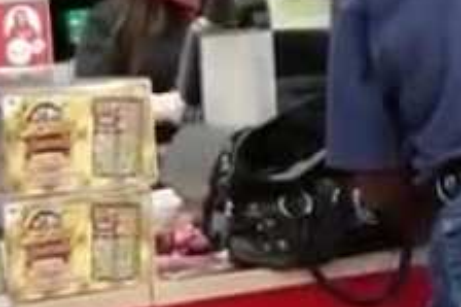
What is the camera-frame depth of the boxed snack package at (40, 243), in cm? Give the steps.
Edges: (45, 197), (45, 299)
Actual size across the view ≈ 15.8 cm
Size in pixels = 299 - 197 = 102 px
Focal length ≈ 1340 px
Depth = focal length × actual size / size in pixels = 1340 × 15.8 / 102 = 207.6 cm
